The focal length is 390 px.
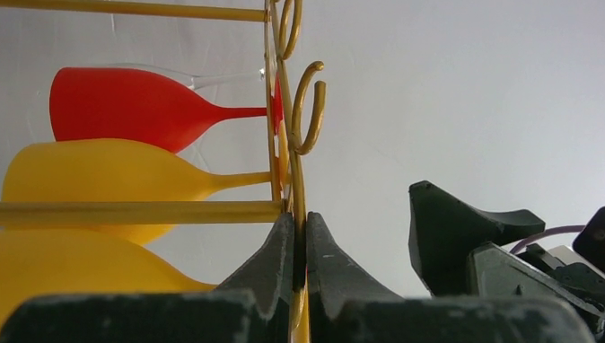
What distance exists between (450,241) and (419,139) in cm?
31.1

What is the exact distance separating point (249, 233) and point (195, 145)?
0.16 m

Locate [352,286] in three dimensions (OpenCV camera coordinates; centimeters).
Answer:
(1.0, 2.4, 8.0)

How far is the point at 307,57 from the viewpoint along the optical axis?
485 millimetres

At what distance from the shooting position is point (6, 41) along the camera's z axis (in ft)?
1.45

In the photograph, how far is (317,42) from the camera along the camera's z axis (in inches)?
18.82

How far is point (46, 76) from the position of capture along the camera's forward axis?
0.46m

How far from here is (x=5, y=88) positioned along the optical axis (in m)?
0.46

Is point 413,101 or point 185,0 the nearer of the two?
point 185,0

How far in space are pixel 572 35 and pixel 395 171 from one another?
29.2 centimetres

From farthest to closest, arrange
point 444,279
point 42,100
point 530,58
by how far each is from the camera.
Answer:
point 530,58, point 42,100, point 444,279

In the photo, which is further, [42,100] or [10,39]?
[42,100]

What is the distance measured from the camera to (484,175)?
1.935 ft

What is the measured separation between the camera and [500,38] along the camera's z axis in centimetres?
49.6

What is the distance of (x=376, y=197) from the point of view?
0.59m

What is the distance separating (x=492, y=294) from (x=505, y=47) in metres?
0.42

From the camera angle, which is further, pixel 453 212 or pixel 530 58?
pixel 530 58

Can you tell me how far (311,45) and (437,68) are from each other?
0.557ft

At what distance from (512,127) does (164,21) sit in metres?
0.49

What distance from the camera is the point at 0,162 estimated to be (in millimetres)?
502

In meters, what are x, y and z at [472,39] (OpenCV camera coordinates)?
(0.219, -0.170, 0.493)

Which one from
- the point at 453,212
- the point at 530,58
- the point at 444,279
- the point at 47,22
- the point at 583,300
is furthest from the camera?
the point at 530,58

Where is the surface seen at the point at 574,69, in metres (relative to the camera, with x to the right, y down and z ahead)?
(0.375, -0.141, 0.525)
